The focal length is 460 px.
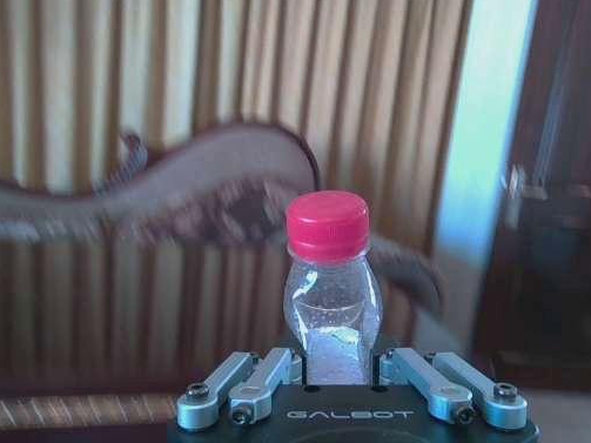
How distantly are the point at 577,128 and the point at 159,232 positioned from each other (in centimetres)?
169.1

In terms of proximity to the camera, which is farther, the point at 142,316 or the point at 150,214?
the point at 142,316

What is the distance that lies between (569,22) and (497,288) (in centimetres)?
109.0

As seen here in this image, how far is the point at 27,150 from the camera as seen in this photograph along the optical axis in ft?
7.441

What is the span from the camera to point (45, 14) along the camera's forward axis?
7.142 feet

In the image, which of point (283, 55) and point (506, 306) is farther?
point (283, 55)

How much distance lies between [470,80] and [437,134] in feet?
1.813

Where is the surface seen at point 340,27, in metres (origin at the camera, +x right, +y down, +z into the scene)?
(0.244, -1.048, 2.514)

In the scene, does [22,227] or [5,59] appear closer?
[22,227]

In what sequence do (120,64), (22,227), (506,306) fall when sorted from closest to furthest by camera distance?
(22,227) → (506,306) → (120,64)

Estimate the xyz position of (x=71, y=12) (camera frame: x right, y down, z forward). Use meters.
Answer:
(-1.038, -0.969, 2.193)

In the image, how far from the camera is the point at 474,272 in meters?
2.049

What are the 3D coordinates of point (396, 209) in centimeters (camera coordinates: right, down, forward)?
(61.9, -7.0, 279.5)

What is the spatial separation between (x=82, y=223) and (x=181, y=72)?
1007 millimetres

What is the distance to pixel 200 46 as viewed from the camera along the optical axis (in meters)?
2.327

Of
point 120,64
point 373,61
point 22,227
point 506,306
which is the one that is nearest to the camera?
point 22,227

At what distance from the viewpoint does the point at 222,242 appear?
1.685 m

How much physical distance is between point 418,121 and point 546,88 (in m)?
0.970

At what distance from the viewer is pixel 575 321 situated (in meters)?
1.976

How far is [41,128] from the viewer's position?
227.4 cm

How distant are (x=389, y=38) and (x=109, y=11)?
1.450 metres

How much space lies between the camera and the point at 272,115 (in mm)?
2504

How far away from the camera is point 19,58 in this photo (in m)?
2.186
